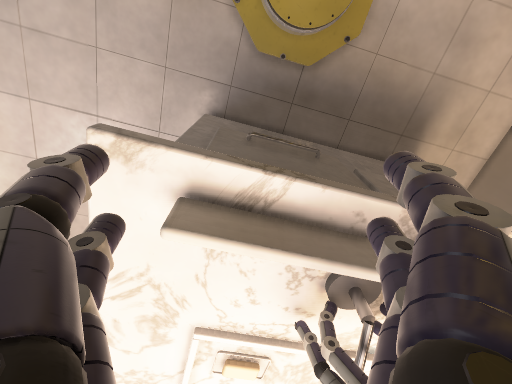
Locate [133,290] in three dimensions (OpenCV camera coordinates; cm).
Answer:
(-25.8, 20.7, 52.0)

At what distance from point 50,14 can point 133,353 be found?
52.07 inches

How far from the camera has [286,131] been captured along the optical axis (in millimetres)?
1252

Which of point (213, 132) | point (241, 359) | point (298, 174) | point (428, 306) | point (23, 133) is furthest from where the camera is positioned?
point (23, 133)

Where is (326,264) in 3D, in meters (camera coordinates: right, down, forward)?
(0.107, 0.110, 0.376)

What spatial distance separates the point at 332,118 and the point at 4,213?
128.8cm

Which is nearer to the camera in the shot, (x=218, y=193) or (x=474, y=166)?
(x=218, y=193)

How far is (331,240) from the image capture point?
428mm

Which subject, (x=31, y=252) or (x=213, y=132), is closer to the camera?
(x=31, y=252)

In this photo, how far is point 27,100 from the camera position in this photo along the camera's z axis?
3.823ft

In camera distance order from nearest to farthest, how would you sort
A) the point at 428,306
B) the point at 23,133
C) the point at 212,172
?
the point at 428,306 < the point at 212,172 < the point at 23,133

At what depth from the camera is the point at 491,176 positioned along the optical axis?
4.266ft

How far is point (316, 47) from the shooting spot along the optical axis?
3.451 feet

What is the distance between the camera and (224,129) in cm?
93.7

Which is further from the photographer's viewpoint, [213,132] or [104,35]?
[104,35]

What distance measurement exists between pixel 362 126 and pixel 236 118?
63.5 cm

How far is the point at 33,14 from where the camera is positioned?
1.02m

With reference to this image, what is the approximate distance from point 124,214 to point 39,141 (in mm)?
1220

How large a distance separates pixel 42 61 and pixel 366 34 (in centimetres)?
143.0

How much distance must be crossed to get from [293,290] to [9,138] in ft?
5.16

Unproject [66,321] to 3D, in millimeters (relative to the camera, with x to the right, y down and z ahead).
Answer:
(-47, 32, 61)

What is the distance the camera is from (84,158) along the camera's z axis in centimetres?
16.1

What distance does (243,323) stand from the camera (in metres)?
0.57
